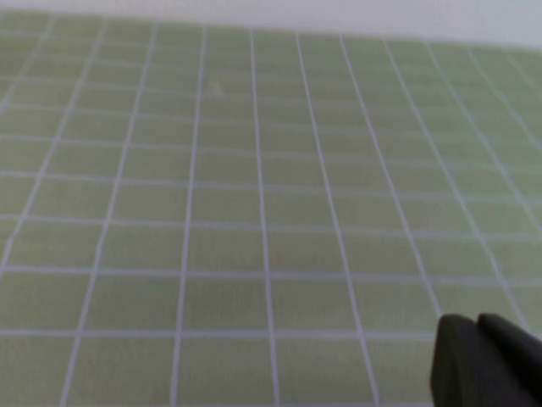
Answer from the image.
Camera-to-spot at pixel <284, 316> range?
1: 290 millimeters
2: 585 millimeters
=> 1: 290 millimeters
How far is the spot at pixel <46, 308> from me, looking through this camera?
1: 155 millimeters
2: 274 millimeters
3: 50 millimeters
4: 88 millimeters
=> 2: 274 millimeters
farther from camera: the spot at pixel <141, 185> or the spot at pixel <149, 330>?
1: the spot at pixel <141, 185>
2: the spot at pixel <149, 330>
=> 1: the spot at pixel <141, 185>
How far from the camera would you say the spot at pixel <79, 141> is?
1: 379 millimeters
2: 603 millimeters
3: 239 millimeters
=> 1: 379 millimeters
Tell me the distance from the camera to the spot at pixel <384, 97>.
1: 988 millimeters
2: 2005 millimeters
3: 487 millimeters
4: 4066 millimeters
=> 3: 487 millimeters
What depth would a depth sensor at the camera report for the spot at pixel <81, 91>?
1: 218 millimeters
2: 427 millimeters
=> 2: 427 millimeters
